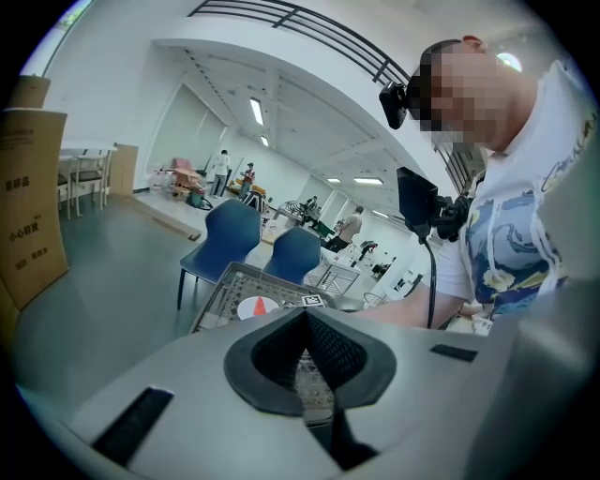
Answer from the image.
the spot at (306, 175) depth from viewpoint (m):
5.11
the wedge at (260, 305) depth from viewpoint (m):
0.48
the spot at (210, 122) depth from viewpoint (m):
3.26
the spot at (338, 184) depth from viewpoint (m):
4.97
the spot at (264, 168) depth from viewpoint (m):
4.99
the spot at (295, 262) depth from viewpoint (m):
1.25
